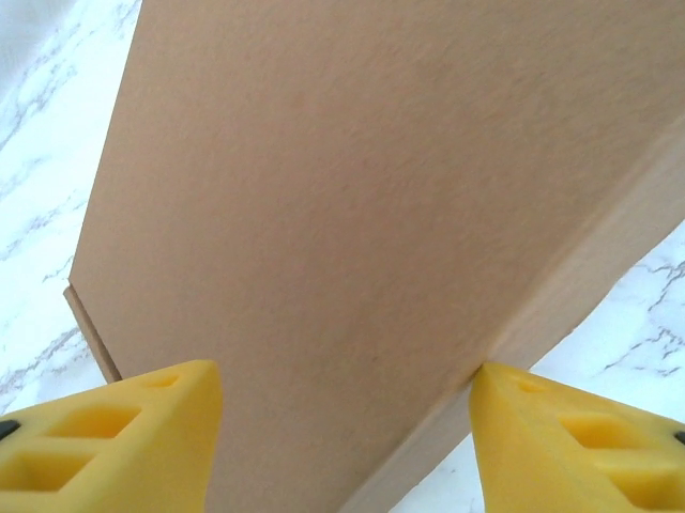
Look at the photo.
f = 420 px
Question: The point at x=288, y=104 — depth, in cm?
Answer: Roughly 11.0 centimeters from the viewpoint.

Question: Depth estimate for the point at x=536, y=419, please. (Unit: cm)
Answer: It's roughly 6.7 centimeters from the lens.

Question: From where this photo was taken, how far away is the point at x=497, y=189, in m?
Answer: It's roughly 0.080 meters from the lens.

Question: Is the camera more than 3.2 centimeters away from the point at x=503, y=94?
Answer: Yep

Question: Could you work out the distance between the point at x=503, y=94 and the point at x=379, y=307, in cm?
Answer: It comes to 5.2 centimeters.

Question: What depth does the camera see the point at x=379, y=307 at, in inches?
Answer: Around 3.9 inches.

